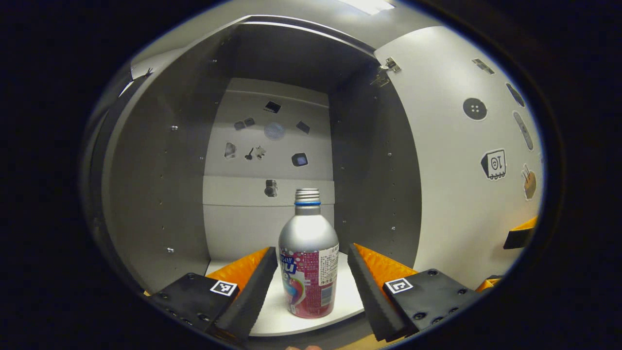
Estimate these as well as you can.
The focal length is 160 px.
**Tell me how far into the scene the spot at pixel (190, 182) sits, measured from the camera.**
0.225 meters

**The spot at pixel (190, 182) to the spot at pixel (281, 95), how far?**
0.395 meters

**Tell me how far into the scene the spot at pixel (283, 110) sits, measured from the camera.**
0.429 meters

